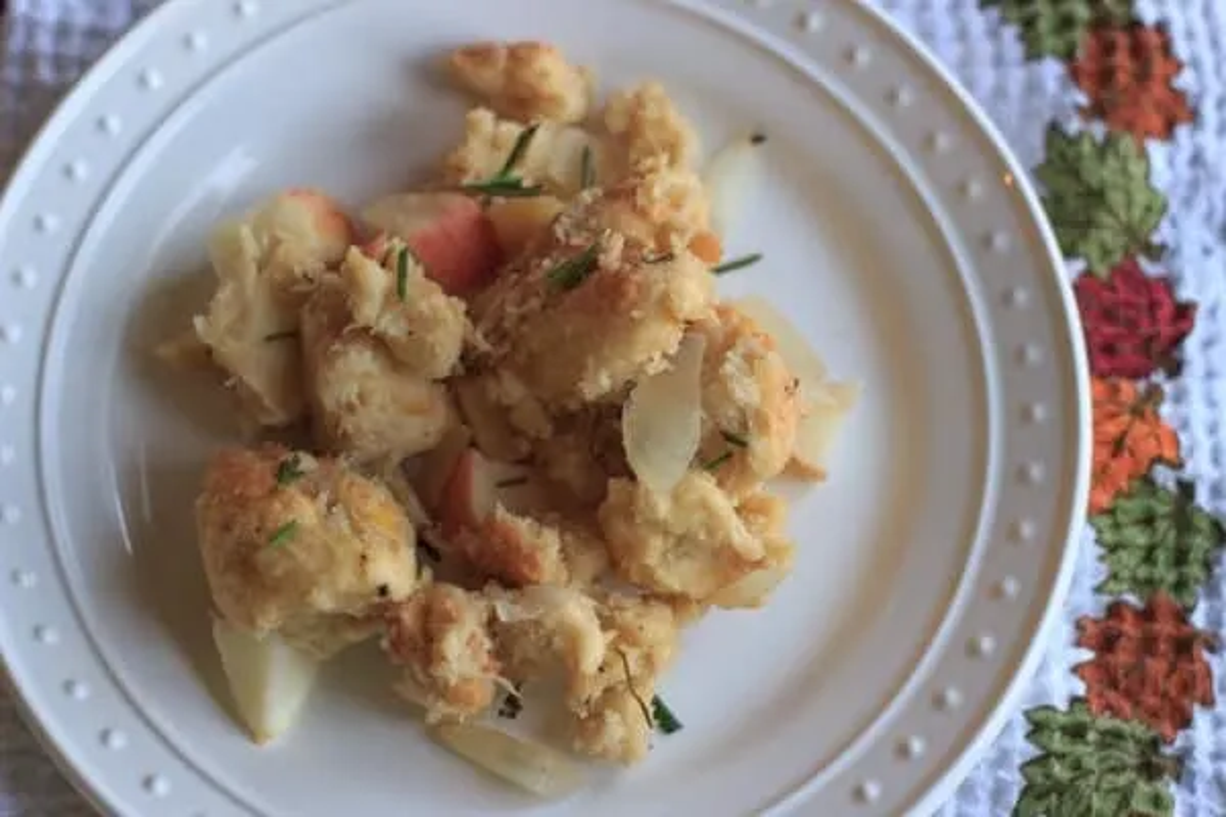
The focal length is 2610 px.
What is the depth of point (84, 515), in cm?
57.5
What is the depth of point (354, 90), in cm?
61.1
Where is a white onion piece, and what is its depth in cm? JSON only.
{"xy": [812, 385], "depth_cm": 60.3}
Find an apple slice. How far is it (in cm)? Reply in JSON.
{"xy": [442, 235], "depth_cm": 58.7}
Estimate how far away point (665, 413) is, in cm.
56.5
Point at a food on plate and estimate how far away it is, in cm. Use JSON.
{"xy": [505, 423], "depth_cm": 58.1}
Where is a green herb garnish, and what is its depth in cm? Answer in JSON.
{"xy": [507, 174], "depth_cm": 59.5}
